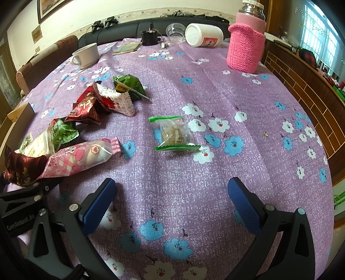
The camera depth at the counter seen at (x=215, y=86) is 0.196 metres.
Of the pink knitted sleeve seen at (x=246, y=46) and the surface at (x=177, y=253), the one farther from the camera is the pink knitted sleeve seen at (x=246, y=46).
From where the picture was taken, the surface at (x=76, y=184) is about 0.108 metres away.
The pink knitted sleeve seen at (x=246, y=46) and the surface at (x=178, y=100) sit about 0.198 metres from each other.
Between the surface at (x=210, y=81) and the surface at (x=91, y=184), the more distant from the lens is the surface at (x=210, y=81).
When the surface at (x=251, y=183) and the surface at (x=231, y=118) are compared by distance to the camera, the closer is the surface at (x=251, y=183).
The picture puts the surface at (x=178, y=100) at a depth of 0.173 metres.
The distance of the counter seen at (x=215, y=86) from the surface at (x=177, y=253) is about 0.225 metres.
